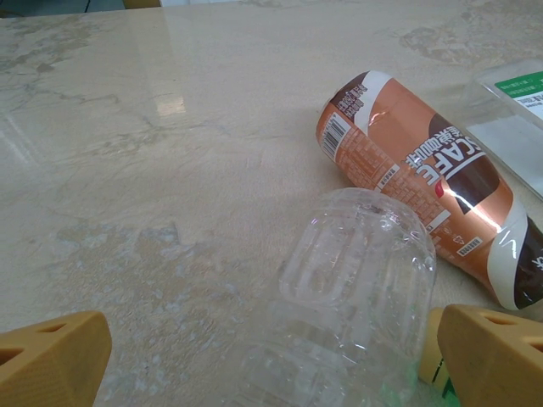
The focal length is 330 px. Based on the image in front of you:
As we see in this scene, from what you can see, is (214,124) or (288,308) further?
(214,124)

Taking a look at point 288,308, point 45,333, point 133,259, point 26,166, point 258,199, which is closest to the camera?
point 45,333

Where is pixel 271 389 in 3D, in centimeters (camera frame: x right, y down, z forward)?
(0.1, 5.2, 9.1)

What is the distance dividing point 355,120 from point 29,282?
0.196 metres

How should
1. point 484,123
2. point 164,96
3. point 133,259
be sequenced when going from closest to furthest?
point 133,259 → point 484,123 → point 164,96

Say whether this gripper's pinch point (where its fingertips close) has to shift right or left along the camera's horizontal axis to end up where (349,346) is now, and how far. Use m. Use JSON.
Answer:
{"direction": "right", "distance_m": 0.024}

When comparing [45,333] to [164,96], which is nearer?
[45,333]

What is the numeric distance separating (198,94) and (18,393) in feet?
0.846

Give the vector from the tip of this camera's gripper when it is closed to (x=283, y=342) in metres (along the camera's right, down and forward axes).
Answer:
(0.004, 0.009, 0.006)

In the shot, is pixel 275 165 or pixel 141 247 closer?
pixel 141 247

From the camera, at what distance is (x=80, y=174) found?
228mm

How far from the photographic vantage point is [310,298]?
0.107m

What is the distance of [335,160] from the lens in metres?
0.196

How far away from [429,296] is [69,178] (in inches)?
9.01

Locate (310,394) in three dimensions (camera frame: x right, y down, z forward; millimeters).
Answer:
(11, 53, 89)

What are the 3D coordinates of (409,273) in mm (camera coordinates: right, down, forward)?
(51, 26, 119)

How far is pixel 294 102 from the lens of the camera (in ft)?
0.909

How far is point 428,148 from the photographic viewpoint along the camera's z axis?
156 millimetres

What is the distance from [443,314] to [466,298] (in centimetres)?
9.4

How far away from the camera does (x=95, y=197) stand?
215 millimetres

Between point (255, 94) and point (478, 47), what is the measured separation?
0.239m

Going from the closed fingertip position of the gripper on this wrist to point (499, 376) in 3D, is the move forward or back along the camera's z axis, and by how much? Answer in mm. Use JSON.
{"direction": "back", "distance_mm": 24}

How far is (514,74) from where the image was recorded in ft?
0.725

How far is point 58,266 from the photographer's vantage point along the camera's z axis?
0.183 metres

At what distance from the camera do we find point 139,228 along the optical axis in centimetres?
19.8

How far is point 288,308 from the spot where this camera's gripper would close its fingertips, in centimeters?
1.5

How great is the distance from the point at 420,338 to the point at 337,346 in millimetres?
35
